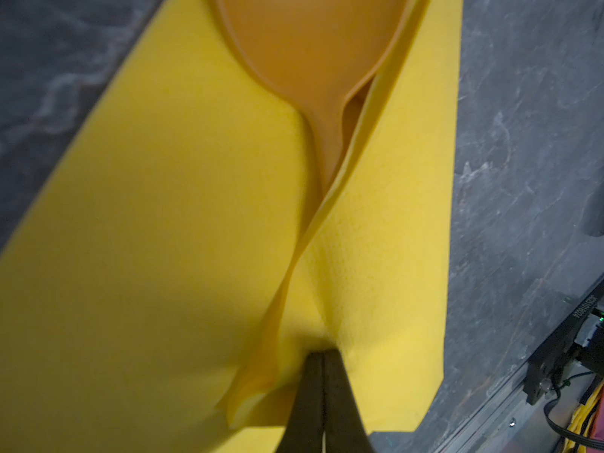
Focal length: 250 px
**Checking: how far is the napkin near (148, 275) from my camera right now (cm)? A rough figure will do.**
6

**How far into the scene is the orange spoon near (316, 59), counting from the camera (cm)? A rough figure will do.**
6

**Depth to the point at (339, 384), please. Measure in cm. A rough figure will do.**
8

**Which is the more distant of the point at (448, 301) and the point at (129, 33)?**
point at (448, 301)

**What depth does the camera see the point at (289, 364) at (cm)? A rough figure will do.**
8

